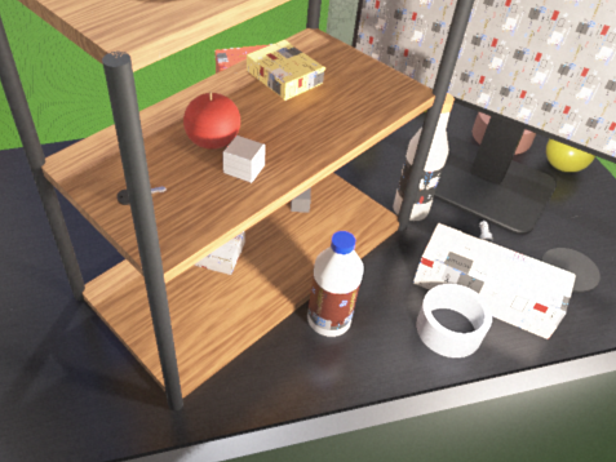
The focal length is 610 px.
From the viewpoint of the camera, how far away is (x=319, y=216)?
40.52 inches

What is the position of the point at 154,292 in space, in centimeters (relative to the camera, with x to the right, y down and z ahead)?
(-15.3, 6.1, 59.8)

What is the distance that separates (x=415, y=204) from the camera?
103.1 cm

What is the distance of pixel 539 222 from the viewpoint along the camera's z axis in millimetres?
1081

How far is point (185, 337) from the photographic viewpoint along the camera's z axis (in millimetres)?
851

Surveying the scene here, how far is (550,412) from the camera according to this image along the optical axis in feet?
2.37

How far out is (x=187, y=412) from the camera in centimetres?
79.4

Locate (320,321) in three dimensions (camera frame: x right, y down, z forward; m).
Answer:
(0.017, 0.129, 0.872)

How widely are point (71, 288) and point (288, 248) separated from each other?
1.112 ft

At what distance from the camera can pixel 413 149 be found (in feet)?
3.17

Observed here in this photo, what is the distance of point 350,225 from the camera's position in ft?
3.35

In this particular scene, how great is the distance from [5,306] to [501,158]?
2.770 ft

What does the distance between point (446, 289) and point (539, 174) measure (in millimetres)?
372
